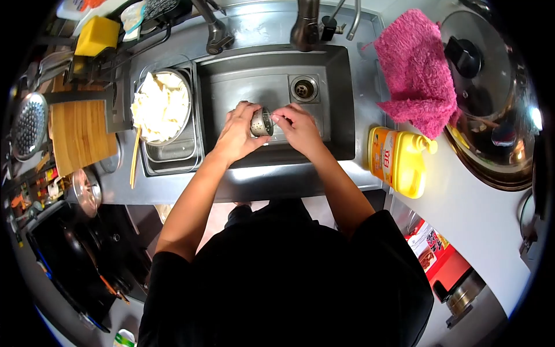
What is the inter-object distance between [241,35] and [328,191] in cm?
49.5

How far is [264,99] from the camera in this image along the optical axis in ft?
2.081

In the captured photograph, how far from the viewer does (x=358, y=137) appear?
48.4 cm

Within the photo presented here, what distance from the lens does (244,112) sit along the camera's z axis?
0.375 metres

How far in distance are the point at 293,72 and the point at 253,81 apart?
157 mm

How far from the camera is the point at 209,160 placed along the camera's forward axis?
0.354 metres

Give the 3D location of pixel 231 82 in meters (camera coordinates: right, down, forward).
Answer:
(-0.169, -0.362, 0.608)

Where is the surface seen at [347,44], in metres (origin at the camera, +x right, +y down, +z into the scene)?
(0.216, -0.389, 0.391)

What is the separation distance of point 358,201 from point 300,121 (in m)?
0.219

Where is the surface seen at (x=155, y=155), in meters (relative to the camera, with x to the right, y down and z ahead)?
(-0.422, -0.069, 0.525)

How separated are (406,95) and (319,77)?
1.439ft

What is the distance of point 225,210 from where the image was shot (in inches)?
50.28

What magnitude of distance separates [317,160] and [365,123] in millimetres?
228

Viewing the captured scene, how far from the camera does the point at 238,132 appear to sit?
364 millimetres

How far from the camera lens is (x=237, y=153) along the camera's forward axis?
0.380m

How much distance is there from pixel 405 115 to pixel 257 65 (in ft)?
1.817

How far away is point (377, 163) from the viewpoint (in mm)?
424

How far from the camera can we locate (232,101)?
0.635 metres
